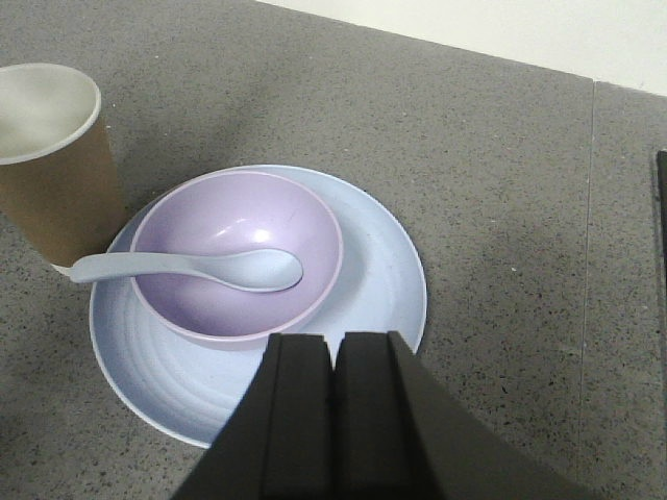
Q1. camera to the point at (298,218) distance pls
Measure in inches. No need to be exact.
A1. ~15 in

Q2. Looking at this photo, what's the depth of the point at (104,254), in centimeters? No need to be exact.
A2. ~31 cm

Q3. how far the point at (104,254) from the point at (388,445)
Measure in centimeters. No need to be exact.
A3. ~27 cm

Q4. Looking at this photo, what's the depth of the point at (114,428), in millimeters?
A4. ~315 mm

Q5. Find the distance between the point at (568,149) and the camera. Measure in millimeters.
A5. ~499 mm

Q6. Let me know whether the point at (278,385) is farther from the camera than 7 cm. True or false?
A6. true

